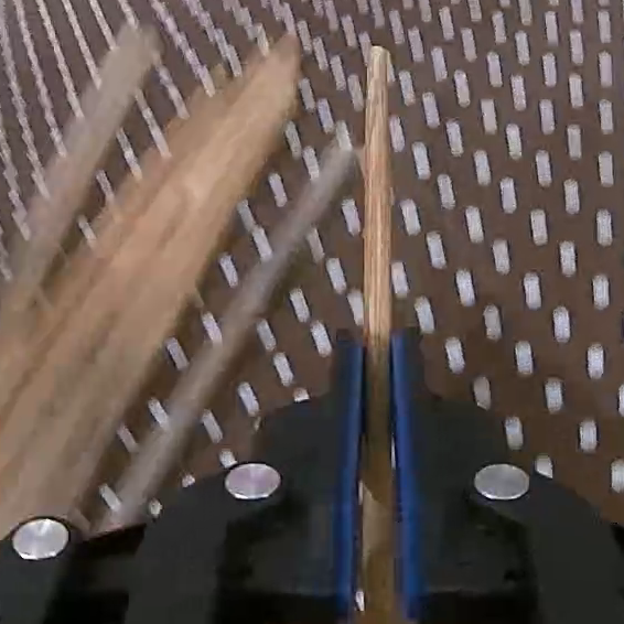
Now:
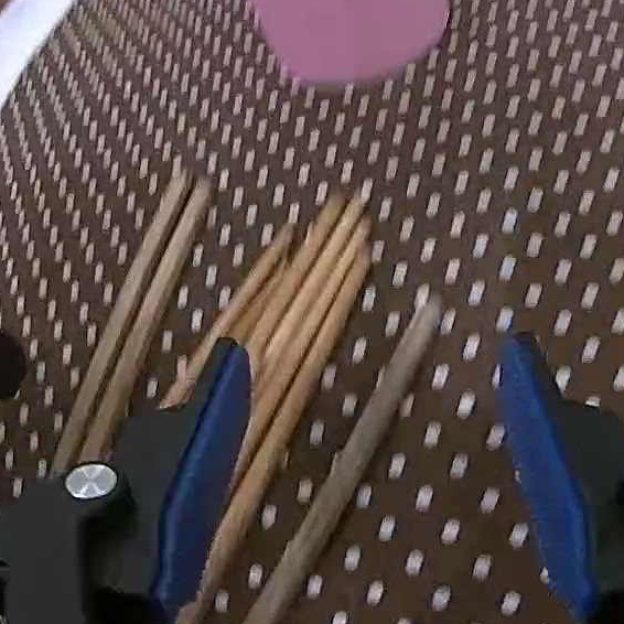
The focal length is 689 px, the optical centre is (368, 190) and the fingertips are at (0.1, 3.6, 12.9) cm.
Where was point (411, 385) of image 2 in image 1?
[319, 221]
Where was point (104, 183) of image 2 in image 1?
[67, 42]
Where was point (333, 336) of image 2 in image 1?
[250, 177]
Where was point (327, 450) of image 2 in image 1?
[239, 287]
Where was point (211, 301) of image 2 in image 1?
[145, 141]
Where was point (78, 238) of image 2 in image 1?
[38, 94]
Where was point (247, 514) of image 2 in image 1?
[156, 350]
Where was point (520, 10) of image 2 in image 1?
out of view
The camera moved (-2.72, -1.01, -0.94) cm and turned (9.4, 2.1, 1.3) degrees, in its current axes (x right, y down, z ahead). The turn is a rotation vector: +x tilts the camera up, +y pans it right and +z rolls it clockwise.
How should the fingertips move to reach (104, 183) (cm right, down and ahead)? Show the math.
Same point in image 1: (67, 42)
Lens distortion: too large to triangulate
Estimated depth: about 28.8 cm
Right of the camera: about -11.6 cm
Down from the camera: about -0.3 cm
From the fingertips = (right, down, depth) - fingertips = (-11.6, -0.3, 28.8) - (0.1, 3.6, 12.9) = (-11.7, -3.9, 15.9) cm
Between the fingers? no
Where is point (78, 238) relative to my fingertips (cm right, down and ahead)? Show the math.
Same point in image 1: (38, 94)
Lens distortion: too large to triangulate
Estimated depth: about 26.9 cm
Right of the camera: about -12.1 cm
Down from the camera: about 2.0 cm
From the fingertips = (right, down, depth) - fingertips = (-12.1, 2.0, 26.9) - (0.1, 3.6, 12.9) = (-12.2, -1.6, 14.0) cm
Between the fingers? no
